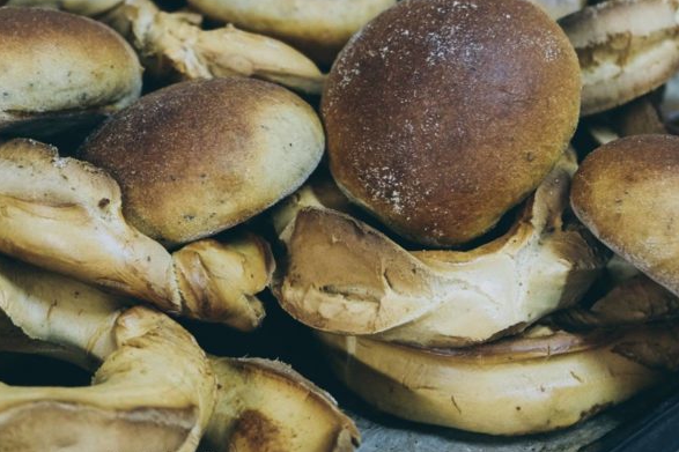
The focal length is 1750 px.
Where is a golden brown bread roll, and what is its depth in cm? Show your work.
Pixel: (430, 280)
Edges: (272, 282), (602, 266)
Span in the image = √((602 − 272)² + (282 − 266)²) = 330 px
True span ≈ 10.7 cm
Distance from the camera = focal length × true span / span in the image = 1750 × 10.7 / 330 = 56.7 cm
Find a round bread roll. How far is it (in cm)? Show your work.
Pixel: (449, 111)
Edges: (355, 201), (548, 16)
Span in the image = √((548 − 355)² + (201 − 16)²) = 267 px
True span ≈ 9.0 cm
Distance from the camera = focal length × true span / span in the image = 1750 × 9.0 / 267 = 59.0 cm
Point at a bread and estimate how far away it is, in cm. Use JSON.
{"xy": [94, 234], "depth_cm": 56.1}
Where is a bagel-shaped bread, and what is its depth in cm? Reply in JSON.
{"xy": [523, 373], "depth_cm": 56.8}
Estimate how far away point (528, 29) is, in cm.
58.9
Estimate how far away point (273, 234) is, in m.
0.613
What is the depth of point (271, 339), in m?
0.618
